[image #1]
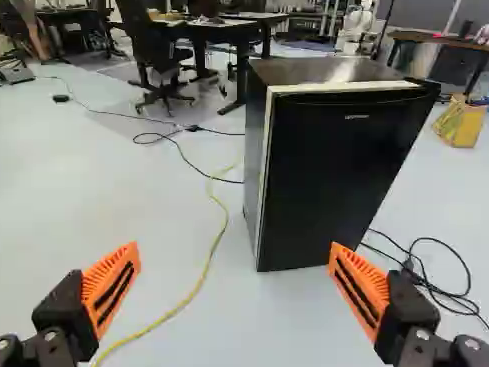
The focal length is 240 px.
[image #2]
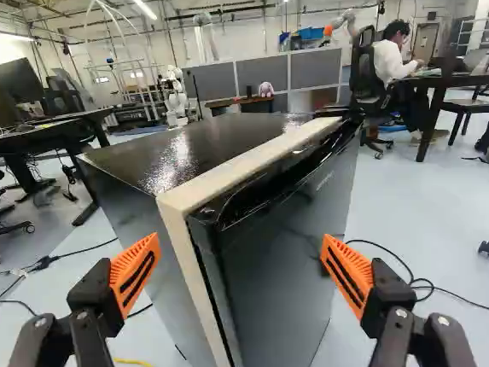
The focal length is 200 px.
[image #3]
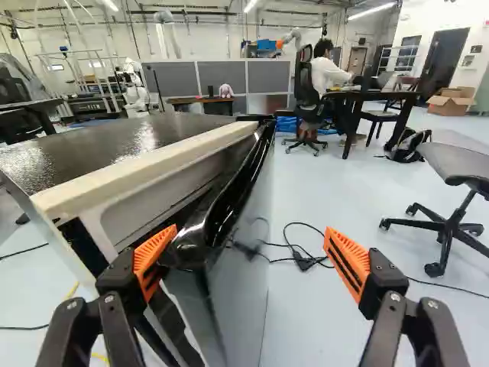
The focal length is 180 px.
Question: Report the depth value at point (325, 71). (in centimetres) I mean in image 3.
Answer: 201 cm

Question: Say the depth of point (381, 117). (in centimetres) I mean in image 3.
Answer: 247 cm

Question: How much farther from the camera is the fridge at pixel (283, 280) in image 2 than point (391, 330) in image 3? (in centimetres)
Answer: 21 cm

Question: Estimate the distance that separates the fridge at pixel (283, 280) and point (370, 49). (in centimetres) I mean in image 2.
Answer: 243 cm

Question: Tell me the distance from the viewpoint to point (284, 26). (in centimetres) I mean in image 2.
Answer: 647 cm

